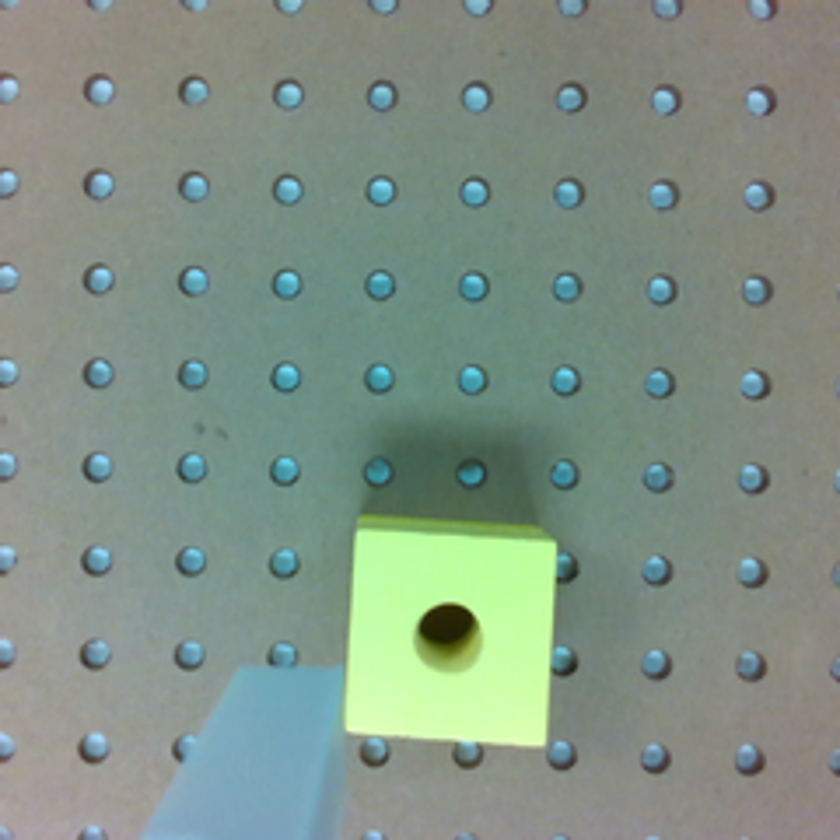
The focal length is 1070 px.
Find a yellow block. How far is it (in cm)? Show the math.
Pixel: (453, 621)
Opposite edges: (350, 625), (549, 636)
Size in the image = sqrt((549 - 350)**2 + (636 - 625)**2) = 199 px
Actual size ~ 4.8 cm
Distance = focal length * actual size / size in the image = 1070 * 4.8 / 199 = 25.8 cm
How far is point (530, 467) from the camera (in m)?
0.29
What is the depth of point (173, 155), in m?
0.29
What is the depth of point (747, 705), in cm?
29.0
